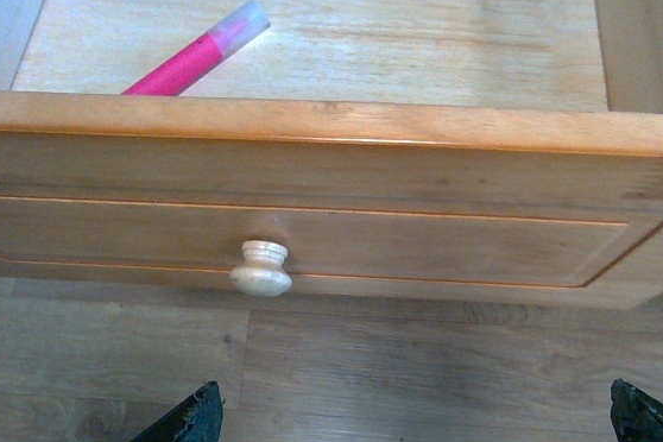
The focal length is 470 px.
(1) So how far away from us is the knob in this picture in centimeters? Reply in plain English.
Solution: The distance between the lens and the knob is 18.8 cm.
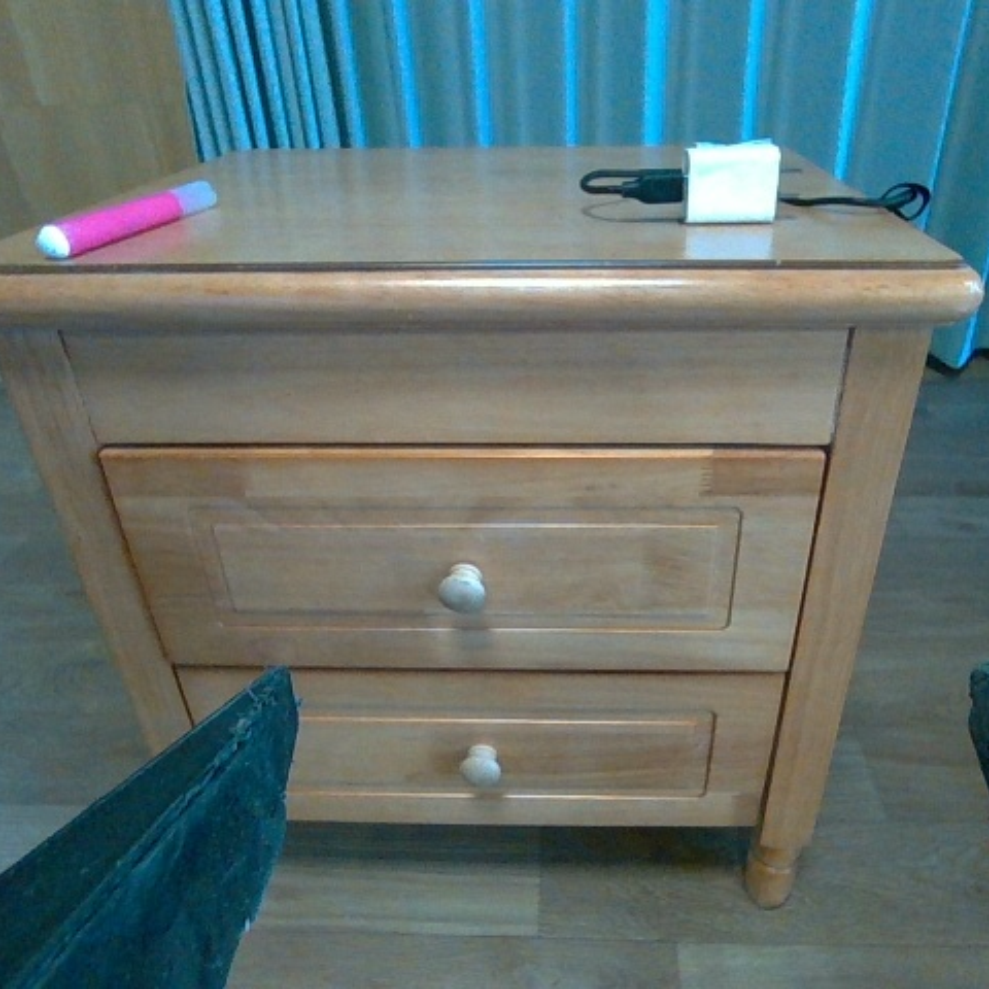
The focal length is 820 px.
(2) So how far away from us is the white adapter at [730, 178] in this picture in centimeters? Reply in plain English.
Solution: The distance between the lens and the white adapter at [730, 178] is 42.1 cm.
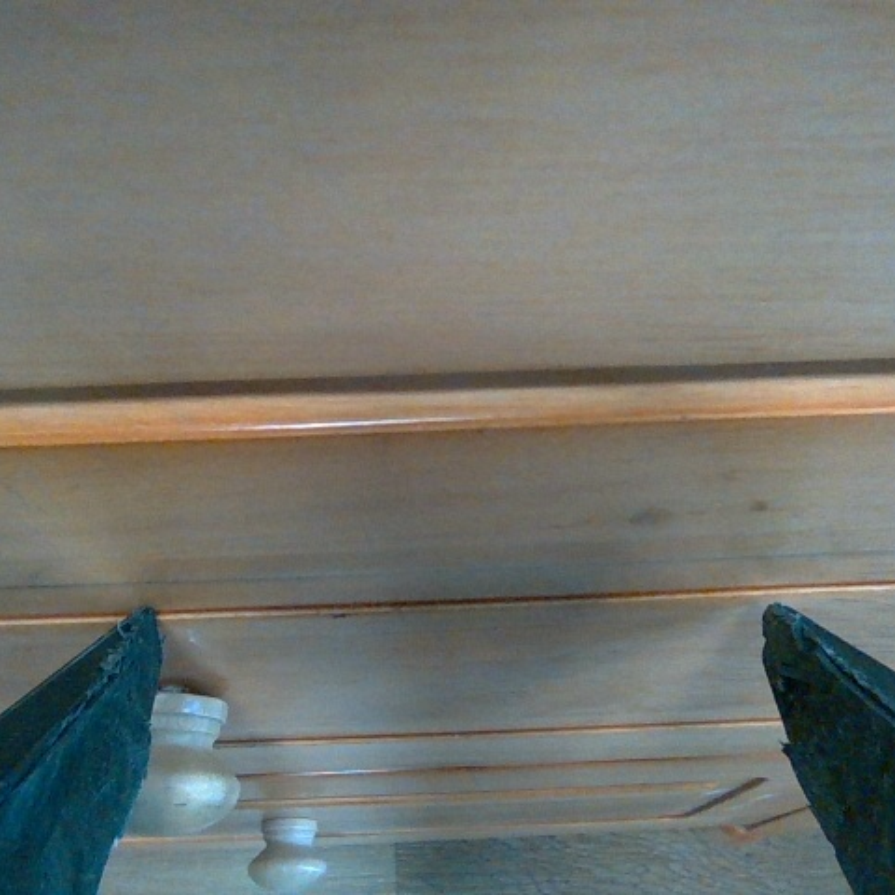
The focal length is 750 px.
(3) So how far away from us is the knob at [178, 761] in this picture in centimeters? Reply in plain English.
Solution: The distance between the lens and the knob at [178, 761] is 11.2 cm.
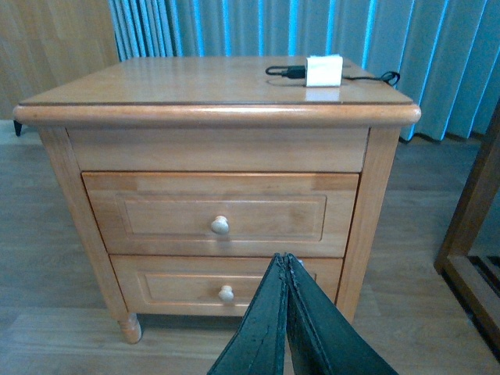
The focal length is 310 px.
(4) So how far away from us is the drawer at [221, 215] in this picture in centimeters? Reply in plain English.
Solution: The distance between the lens and the drawer at [221, 215] is 43.9 cm.
